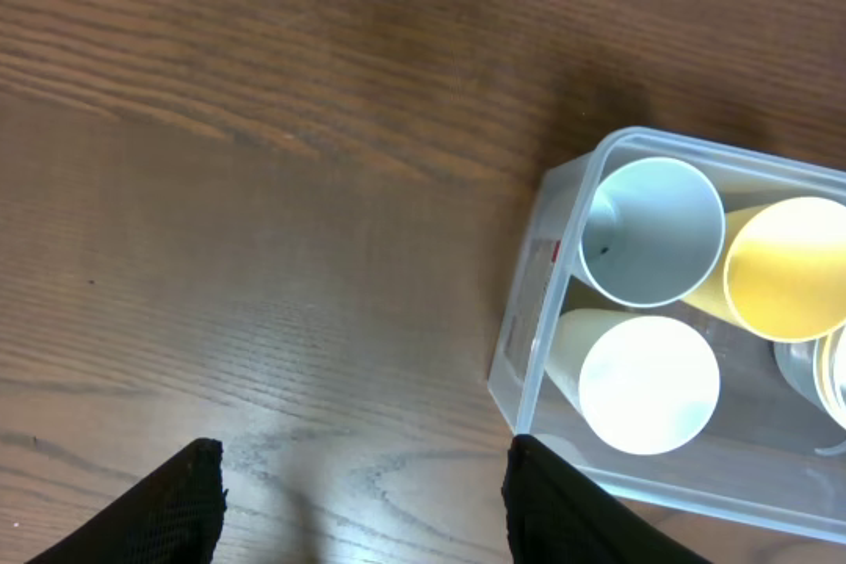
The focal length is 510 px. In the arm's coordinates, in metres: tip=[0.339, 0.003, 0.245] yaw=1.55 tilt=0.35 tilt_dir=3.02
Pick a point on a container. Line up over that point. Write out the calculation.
Container: pixel (748, 475)
Where the gripper would land: (337, 292)
Offset right in the picture ≈ 0.309 m
Offset up in the picture ≈ -0.137 m
Picture right, in the arm's axes = (cos(yaw), sin(yaw)) = (cos(1.55), sin(1.55)) = (0.021, 1.000)
Picture up, in the arm's axes = (-sin(yaw), cos(yaw)) = (-1.000, 0.021)
Move = offset right * picture right + offset up * picture up = 0.309 * (0.021, 1.000) + (-0.137) * (-1.000, 0.021) = (0.143, 0.306) m
New position = tip + move = (0.339, 0.003) + (0.143, 0.306) = (0.482, 0.309) m
Length of the move = sqrt(0.143^2 + 0.306^2) = 0.338 m
Lined up to begin with (within 0.02 m)? 0.338 >= 0.02, so no
